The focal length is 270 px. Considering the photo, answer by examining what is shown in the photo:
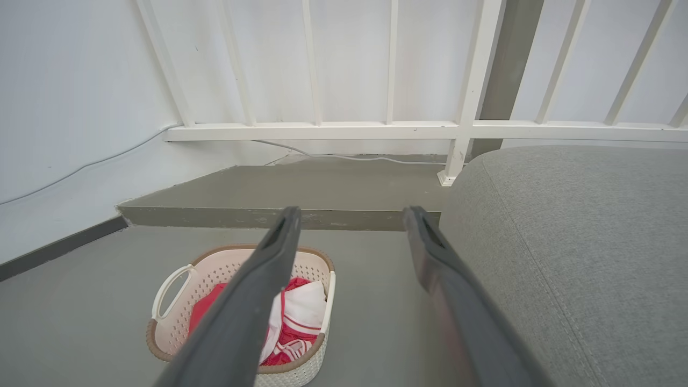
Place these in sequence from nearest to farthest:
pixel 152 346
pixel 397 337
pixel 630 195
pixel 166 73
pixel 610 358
1. pixel 610 358
2. pixel 630 195
3. pixel 152 346
4. pixel 397 337
5. pixel 166 73

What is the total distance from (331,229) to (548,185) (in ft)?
1.779

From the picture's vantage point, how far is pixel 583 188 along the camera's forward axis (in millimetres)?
309

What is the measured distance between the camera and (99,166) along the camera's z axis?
71.2 cm

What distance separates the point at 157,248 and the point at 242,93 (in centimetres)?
50.4

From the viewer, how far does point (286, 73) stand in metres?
0.899

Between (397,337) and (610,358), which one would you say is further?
(397,337)

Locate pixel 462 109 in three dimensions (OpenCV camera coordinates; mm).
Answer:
(307, -212, 693)

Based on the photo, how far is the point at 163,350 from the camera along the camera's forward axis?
397 millimetres

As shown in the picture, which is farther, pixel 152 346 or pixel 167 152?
pixel 167 152

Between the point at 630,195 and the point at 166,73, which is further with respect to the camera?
the point at 166,73

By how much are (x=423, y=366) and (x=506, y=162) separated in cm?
37.7

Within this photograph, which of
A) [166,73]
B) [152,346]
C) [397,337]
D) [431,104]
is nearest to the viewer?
[152,346]

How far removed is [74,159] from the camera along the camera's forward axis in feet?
2.194

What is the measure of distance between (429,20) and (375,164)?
0.477 meters

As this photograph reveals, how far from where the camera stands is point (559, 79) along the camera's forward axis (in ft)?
2.095

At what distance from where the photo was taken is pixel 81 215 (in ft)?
2.403

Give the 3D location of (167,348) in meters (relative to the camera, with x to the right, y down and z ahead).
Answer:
(-0.290, 0.256, 0.409)

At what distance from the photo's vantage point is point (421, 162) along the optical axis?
93.4cm

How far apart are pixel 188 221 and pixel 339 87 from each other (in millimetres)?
667

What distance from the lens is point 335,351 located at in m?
0.487

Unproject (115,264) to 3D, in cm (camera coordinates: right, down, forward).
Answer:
(-63.3, 20.5, 69.3)

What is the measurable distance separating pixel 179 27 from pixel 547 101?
1.005m
